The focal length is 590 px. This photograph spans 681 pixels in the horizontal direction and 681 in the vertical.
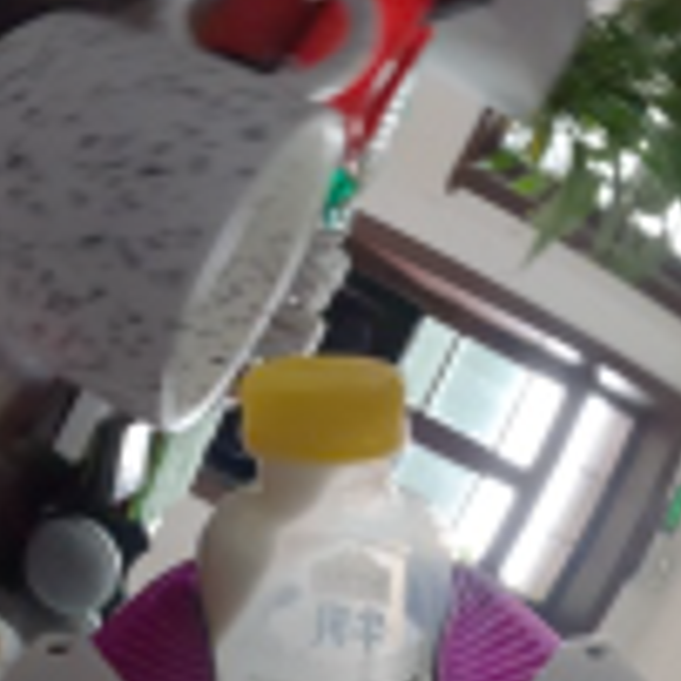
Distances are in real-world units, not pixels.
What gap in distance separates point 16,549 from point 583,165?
0.533 m

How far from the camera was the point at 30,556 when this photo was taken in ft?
0.832

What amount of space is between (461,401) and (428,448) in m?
0.348

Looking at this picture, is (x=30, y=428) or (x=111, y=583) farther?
(x=111, y=583)

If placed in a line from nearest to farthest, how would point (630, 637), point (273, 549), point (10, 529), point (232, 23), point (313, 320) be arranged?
point (273, 549) → point (232, 23) → point (10, 529) → point (313, 320) → point (630, 637)

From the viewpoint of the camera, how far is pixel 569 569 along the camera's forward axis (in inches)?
134.01

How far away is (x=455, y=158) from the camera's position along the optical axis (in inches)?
120.64

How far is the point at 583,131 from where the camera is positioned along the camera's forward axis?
484 mm

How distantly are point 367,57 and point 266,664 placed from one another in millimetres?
162

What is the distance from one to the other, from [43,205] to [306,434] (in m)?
0.067

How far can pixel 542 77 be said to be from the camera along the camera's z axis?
0.431 meters

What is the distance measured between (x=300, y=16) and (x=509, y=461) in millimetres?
3477

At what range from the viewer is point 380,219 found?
3230 mm

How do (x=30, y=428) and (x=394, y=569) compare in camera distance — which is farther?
(x=30, y=428)

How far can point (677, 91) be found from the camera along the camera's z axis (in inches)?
16.31

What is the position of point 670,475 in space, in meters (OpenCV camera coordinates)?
(1.983, 0.818, 3.072)

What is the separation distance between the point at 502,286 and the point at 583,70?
2.818 meters

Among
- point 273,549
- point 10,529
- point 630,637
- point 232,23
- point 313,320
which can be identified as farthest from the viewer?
point 630,637

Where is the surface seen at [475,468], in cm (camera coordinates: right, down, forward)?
(82.2, 77.9, 347.5)

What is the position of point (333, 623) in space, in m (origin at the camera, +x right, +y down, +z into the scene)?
(-0.001, 0.055, 0.105)

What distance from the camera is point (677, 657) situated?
8.325 feet

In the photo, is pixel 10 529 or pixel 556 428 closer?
pixel 10 529

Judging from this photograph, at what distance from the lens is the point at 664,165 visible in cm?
45.1
